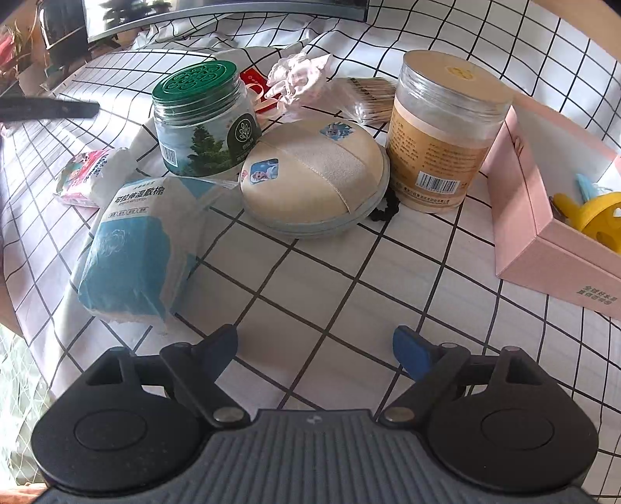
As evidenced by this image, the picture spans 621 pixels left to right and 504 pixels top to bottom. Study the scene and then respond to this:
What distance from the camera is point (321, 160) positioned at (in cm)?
16.4

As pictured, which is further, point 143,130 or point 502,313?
point 143,130

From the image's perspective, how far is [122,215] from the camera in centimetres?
14.7

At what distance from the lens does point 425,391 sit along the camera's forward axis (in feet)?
0.212

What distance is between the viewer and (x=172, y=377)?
2.84 inches

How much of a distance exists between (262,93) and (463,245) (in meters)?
0.239

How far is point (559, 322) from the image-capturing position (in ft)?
0.508

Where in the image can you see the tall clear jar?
[443, 132]

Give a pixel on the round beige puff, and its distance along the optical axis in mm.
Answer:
(314, 178), 160 mm

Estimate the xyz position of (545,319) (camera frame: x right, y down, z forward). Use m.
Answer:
(0.167, 0.041, 0.157)

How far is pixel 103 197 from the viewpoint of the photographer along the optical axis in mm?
192

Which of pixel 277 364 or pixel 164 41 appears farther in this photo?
pixel 164 41

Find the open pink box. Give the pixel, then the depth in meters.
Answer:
[524,217], 0.148 meters

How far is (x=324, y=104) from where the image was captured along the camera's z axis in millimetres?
272

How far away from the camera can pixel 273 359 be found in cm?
15.1

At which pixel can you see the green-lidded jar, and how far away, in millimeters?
[202, 116], 163 millimeters

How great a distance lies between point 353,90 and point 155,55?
0.937 feet

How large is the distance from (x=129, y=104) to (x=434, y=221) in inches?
13.58

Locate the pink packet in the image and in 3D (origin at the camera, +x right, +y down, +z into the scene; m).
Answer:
(84, 175), at (-0.200, -0.076, 0.189)

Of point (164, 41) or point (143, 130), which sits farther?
point (164, 41)

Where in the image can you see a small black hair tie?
(386, 211)

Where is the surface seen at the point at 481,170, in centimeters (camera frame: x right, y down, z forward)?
(15.5, -8.4, 22.6)

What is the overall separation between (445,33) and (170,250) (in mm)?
377
